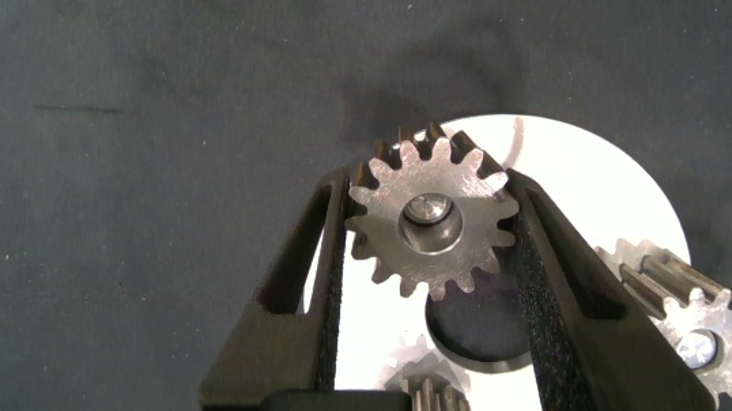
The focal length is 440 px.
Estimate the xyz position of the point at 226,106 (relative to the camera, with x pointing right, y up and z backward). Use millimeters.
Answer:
(-48, 34, -154)

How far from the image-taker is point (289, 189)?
15.9 centimetres

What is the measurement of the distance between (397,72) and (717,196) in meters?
0.122

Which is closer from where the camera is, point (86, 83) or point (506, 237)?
point (506, 237)

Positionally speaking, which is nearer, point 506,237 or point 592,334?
point 592,334

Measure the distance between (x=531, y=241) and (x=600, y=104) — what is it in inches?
3.16

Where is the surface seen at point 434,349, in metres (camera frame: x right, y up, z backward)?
(0.025, -0.053, -0.162)

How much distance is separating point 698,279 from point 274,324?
0.129 meters

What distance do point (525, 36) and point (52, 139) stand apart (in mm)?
169

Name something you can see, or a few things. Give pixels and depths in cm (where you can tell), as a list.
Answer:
- flat white ring-shaped disc [592, 185]
- short white peg [427, 211]: 12.0 cm

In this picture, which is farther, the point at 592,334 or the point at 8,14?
the point at 8,14

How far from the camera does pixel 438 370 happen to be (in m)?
0.164

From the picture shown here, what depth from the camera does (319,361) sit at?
71 millimetres

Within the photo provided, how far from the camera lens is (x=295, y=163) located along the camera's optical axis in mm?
157

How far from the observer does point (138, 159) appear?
0.526 feet

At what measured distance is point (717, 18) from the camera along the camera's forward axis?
137 mm

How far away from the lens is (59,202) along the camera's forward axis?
166 mm

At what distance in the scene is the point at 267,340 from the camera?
2.87 inches
